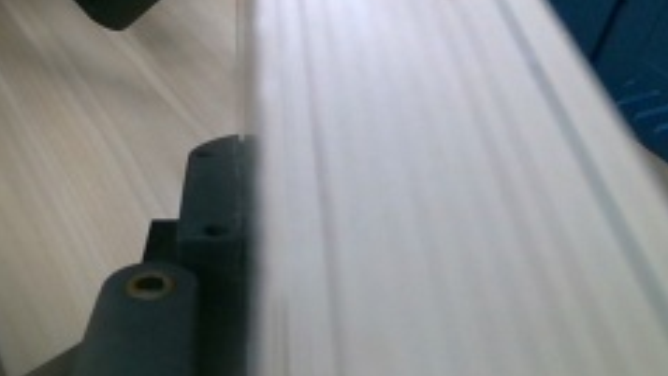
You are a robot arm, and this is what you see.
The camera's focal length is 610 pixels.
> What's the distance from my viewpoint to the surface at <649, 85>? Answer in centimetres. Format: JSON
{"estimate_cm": 19.0}
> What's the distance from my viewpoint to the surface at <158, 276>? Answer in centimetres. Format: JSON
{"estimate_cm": 7.6}
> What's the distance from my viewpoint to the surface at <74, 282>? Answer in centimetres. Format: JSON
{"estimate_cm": 17.0}
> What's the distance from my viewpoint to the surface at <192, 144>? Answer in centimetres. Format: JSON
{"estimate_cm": 19.9}
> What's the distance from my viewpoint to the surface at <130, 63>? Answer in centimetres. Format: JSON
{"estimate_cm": 22.2}
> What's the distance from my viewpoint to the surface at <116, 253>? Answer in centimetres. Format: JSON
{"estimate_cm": 17.5}
